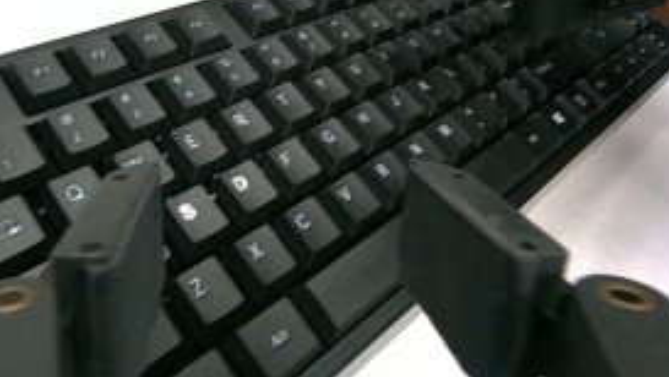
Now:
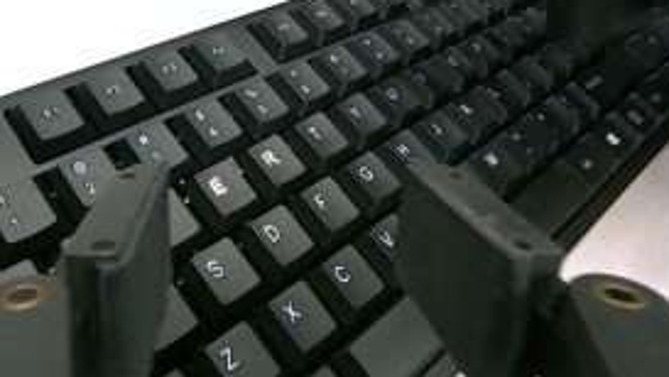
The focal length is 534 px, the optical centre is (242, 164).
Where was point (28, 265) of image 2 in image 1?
[19, 200]
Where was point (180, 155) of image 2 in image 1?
[158, 113]
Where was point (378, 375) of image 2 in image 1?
[332, 309]
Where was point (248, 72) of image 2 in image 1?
[223, 45]
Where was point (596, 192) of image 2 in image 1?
[541, 163]
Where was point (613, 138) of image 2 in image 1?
[559, 117]
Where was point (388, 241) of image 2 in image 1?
[345, 195]
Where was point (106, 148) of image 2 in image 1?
[91, 104]
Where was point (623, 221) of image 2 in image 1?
[568, 194]
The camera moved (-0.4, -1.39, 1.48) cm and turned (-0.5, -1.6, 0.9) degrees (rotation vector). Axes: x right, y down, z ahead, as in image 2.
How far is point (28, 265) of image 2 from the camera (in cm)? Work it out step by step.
Same point in image 1: (19, 200)
Lens distortion: small
With the camera's turn undone = (19, 200) rotated by (0.5, 1.6, -0.9) degrees = (37, 198)
Parallax in y = 198 − 265 = -67 px
Pixels from centre = 198 − 164 = 34 px
Depth = (focal length × move down − pixels from centre × move ahead) ÷ parallax = (534 × (-1.39) − 34 × 1.48) ÷ (-67) = (-742.26 − 50.32) ÷ (-67) = -792.58 ÷ (-67) = 11.8 cm
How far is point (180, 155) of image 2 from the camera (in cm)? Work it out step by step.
Same point in image 1: (158, 113)
Lens distortion: small
With the camera's turn undone = (158, 113) rotated by (0.5, 1.6, -0.9) degrees = (172, 110)
Parallax in y = 110 − 155 = -45 px
Pixels from centre = 110 − 164 = -54 px
Depth = (focal length × move down − pixels from centre × move ahead) ÷ parallax = (534 × (-1.39) − (-54) × 1.48) ÷ (-45) = (-742.26 − (-79.92)) ÷ (-45) = -662.34 ÷ (-45) = 14.7 cm
